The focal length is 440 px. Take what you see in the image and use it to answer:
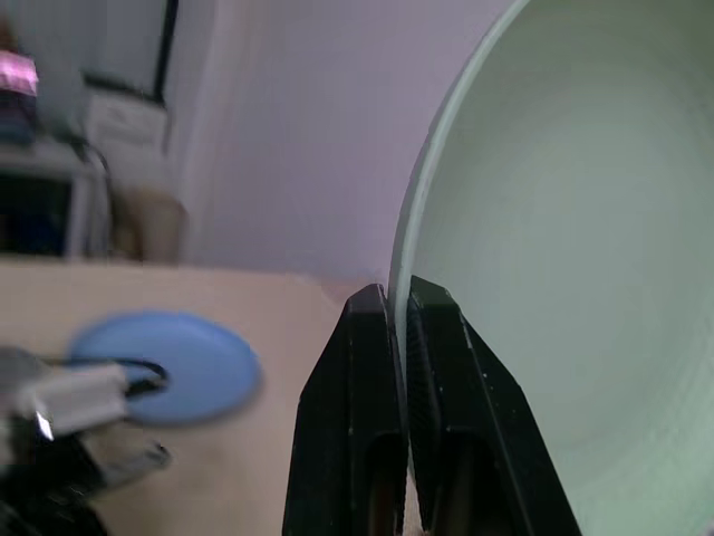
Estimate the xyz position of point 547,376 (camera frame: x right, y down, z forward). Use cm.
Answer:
(5.7, 3.2, 12.7)

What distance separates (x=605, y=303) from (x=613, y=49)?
72 mm

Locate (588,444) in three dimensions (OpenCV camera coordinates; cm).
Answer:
(7.6, 5.7, 14.0)

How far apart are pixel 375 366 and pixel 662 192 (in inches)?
4.93

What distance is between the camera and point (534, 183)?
0.116m

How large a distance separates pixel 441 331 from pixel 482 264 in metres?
0.046

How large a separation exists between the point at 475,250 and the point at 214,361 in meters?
0.464

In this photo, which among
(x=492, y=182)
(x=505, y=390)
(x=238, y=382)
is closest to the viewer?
(x=505, y=390)

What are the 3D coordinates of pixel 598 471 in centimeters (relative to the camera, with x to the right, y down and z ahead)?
(8.0, 6.6, 14.0)

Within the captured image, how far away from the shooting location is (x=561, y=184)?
0.120 meters

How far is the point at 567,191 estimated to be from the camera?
12.1cm

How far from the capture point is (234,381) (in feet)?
1.594

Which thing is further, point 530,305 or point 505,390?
point 530,305

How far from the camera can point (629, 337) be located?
0.471 ft

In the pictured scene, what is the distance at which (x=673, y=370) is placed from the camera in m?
0.155

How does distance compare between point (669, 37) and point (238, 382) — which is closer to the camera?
point (669, 37)

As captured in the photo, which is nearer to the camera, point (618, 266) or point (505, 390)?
point (505, 390)

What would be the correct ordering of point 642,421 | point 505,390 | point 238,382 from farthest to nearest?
point 238,382, point 642,421, point 505,390

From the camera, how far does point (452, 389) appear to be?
64mm

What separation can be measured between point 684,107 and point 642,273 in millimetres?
52

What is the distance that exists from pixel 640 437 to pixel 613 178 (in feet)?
0.296

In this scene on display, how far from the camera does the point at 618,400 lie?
0.146m

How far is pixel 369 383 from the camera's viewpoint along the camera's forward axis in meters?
0.064
